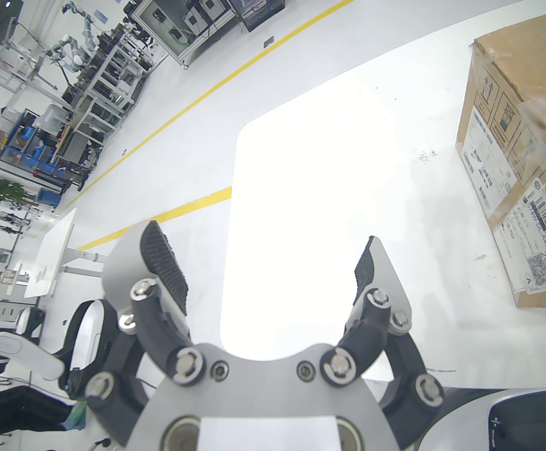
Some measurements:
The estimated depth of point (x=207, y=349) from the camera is 0.063 meters.
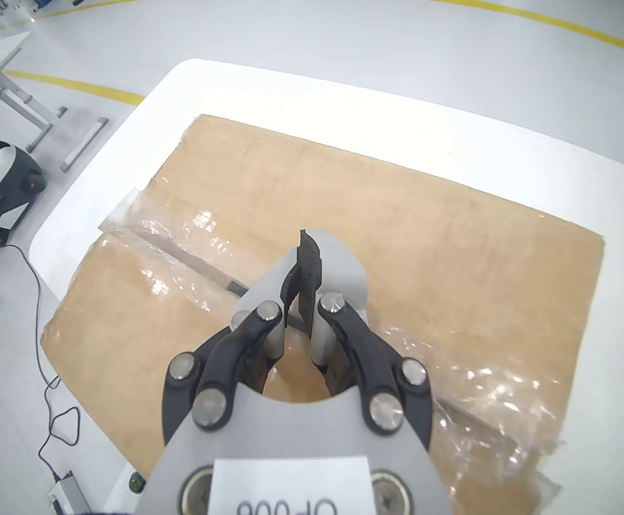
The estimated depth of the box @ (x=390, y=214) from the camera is 0.142 meters.
